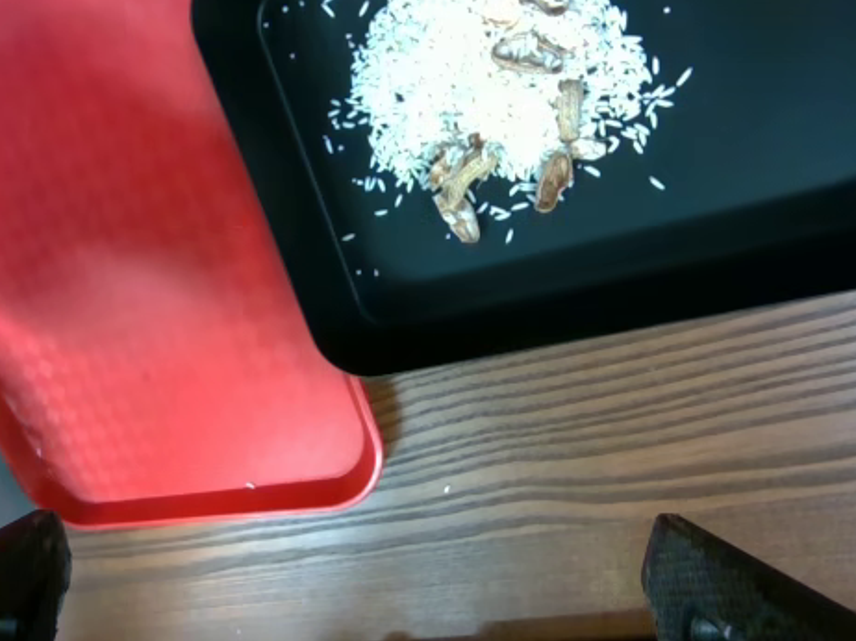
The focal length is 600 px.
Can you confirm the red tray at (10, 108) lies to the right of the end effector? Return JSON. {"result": false}
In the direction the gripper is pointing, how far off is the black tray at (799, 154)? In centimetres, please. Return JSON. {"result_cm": 16.1}
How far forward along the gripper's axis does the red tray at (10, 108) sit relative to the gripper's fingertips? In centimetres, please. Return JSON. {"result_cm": 28.0}
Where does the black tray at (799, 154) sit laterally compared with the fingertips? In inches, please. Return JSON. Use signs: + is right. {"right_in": 6.6}
